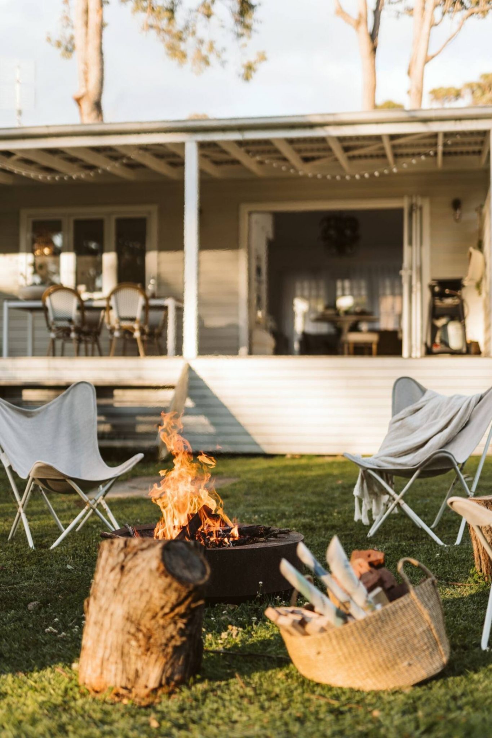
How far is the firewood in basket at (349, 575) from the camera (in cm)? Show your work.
Endpoints: (330, 542), (368, 612)
Actual span ≈ 20.0 cm
Span in the image = sqrt((368 - 330)^2 + (612 - 542)^2) = 80 px
Focal length ≈ 840 px
Depth = focal length * actual span / span in the image = 840 * 20.0 / 80 = 210.0 cm
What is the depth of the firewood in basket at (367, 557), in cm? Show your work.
Endpoints: (350, 555), (384, 561)
Actual span ≈ 9.5 cm
Span in the image = sqrt((384 - 350)^2 + (561 - 555)^2) = 35 px
Depth = focal length * actual span / span in the image = 840 * 9.5 / 35 = 228.0 cm
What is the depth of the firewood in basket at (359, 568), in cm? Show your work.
Endpoints: (350, 559), (360, 579)
Actual span ≈ 6.0 cm
Span in the image = sqrt((360 - 350)^2 + (579 - 559)^2) = 22 px
Depth = focal length * actual span / span in the image = 840 * 6.0 / 22 = 229.1 cm
